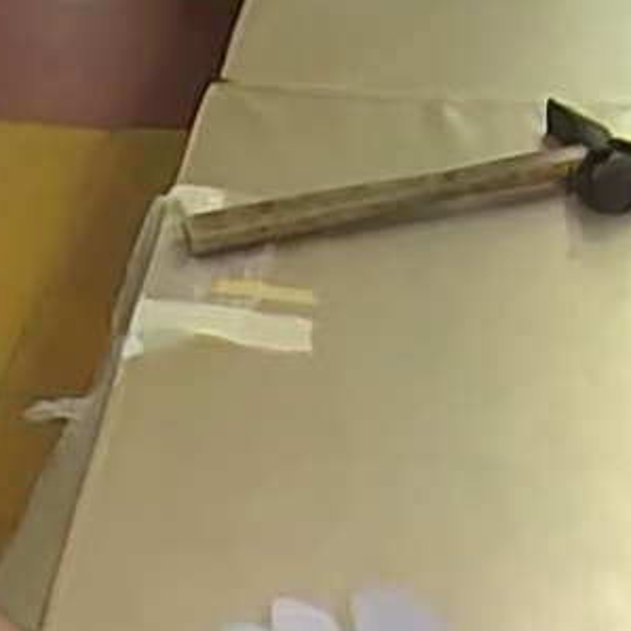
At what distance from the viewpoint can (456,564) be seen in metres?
0.53

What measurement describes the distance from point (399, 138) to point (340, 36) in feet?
1.33

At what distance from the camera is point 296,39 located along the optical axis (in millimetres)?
1152

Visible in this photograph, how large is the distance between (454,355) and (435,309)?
0.118ft

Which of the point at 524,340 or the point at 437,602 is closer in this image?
the point at 437,602

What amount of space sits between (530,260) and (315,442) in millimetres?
162

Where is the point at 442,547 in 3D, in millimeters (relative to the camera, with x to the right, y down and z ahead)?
(50, 92, 537)

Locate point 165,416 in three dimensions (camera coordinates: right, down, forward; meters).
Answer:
(-0.065, 0.044, 0.605)

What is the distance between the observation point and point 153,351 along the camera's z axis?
2.044ft

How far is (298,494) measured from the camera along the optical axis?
1.821 ft

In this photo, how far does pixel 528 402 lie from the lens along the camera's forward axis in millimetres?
594

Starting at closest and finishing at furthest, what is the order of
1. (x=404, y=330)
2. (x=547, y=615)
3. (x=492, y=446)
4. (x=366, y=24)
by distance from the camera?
(x=547, y=615)
(x=492, y=446)
(x=404, y=330)
(x=366, y=24)

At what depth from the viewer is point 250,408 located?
597 millimetres

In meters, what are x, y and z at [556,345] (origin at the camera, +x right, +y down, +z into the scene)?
(0.112, 0.014, 0.620)

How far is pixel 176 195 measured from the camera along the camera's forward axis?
70.5 cm

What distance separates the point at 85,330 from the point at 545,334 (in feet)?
3.63

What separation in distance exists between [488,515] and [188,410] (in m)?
0.14

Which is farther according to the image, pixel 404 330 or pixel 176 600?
pixel 404 330

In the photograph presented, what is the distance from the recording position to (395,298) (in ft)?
2.16

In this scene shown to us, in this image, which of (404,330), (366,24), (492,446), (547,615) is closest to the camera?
(547,615)

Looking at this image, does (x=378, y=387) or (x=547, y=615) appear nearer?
(x=547, y=615)

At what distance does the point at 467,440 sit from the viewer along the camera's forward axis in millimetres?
586

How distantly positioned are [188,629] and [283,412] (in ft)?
0.36
